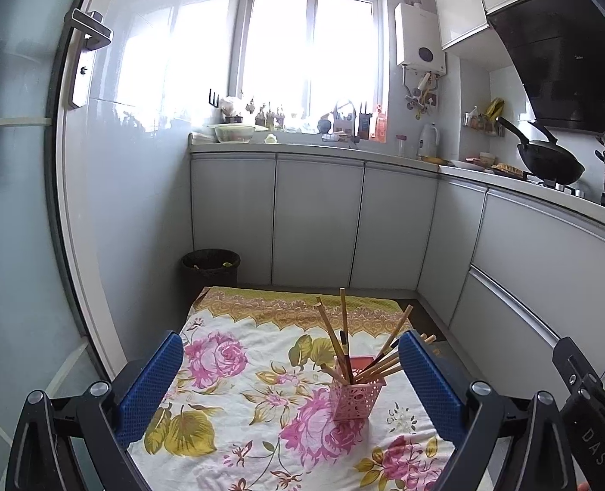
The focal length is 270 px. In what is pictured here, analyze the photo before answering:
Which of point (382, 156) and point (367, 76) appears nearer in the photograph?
point (382, 156)

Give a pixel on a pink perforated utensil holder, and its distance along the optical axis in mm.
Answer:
(357, 398), 382 mm

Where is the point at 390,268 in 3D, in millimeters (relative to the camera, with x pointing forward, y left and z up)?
(1350, -468, -119)

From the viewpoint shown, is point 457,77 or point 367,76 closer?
point 457,77

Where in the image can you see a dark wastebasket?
[211,267]

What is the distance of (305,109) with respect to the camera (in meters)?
1.659

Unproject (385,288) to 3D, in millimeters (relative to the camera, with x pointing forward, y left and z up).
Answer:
(1388, -455, -233)

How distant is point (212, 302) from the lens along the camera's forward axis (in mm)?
710

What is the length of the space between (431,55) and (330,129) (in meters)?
0.925

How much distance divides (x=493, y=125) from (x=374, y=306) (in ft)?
4.595

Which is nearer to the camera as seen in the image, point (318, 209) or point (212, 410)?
point (212, 410)

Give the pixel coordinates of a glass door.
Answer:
(0, 237)

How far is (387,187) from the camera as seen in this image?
1205mm

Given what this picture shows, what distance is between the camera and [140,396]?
6.5 cm

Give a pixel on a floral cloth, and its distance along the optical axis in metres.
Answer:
(249, 409), 0.406 metres

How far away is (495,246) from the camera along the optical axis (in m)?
0.782

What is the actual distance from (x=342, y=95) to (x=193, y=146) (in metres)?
1.126

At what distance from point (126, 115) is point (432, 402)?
0.825 meters

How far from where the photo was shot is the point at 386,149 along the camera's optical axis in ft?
5.400

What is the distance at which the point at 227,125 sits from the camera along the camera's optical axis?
1.207 m

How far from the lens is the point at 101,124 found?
0.449 metres
